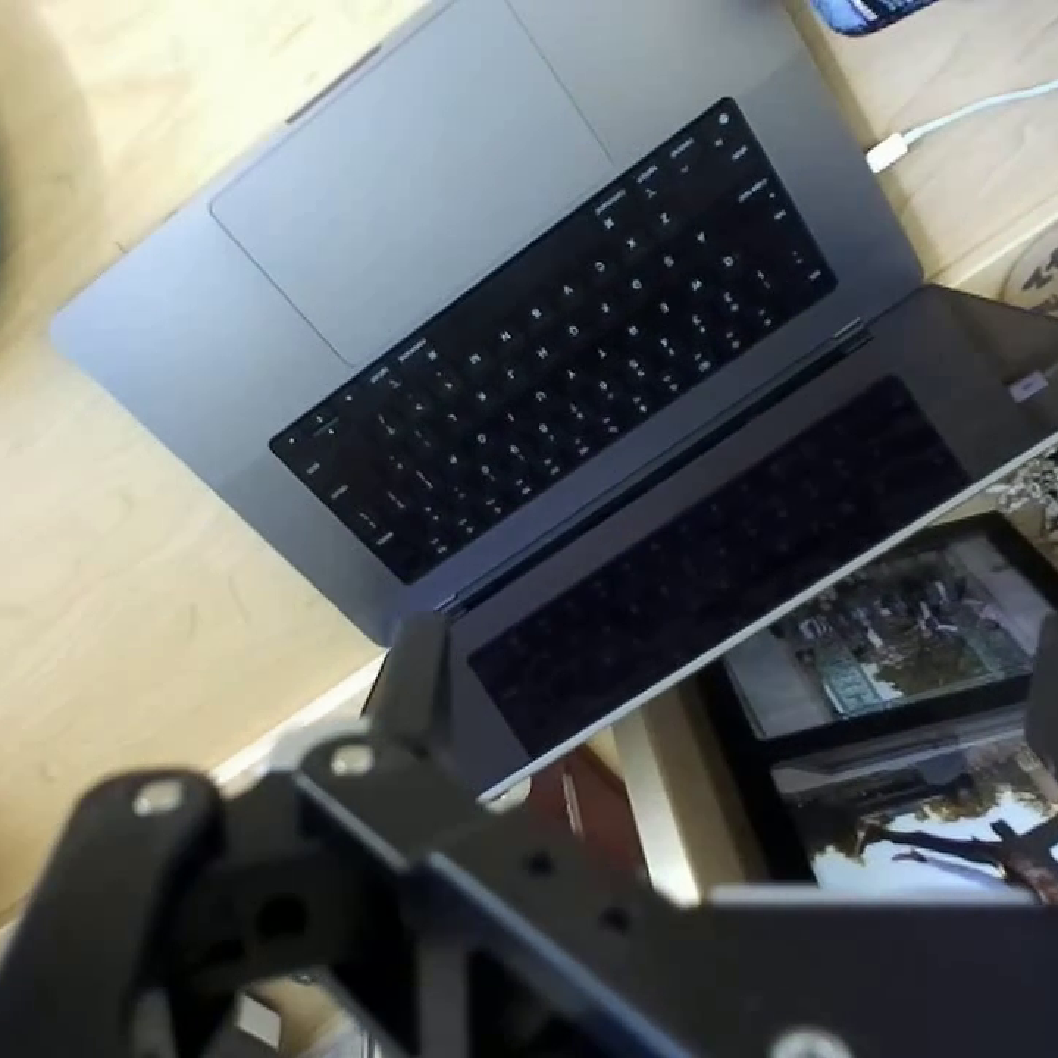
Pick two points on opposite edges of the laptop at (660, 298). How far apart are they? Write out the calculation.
Physical size ~ 35.4 cm
Endpoints: (320, 590), (851, 136)
Size in the image = sqrt((851 - 320)**2 + (590 - 136)**2) = 699 px
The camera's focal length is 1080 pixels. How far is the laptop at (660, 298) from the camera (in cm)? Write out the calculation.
Distance from the camera = focal length * physical size / size in the image = 1080 * 35.4 / 699 = 54.7 cm
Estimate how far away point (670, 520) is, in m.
0.516
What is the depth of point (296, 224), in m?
0.494
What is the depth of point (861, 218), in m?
0.522
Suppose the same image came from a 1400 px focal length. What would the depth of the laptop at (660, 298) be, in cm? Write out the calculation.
Distance from the camera = focal length * physical size / size in the image = 1400 * 35.4 / 699 = 70.9 cm
